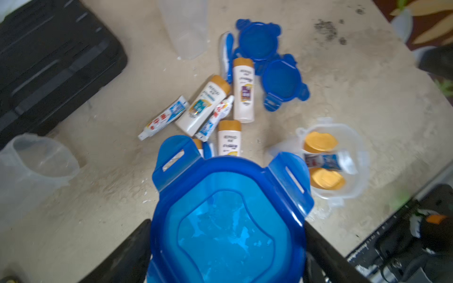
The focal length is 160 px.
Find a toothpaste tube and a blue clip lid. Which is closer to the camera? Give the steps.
Toothpaste tube: at (177, 108), depth ≈ 29.9 cm
Blue clip lid: at (233, 208), depth ≈ 8.2 cm
Compare the depths: 8.2 < 29.9
Closer: blue clip lid
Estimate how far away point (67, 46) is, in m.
0.240
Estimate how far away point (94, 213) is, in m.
0.267
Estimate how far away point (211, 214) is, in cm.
8.2
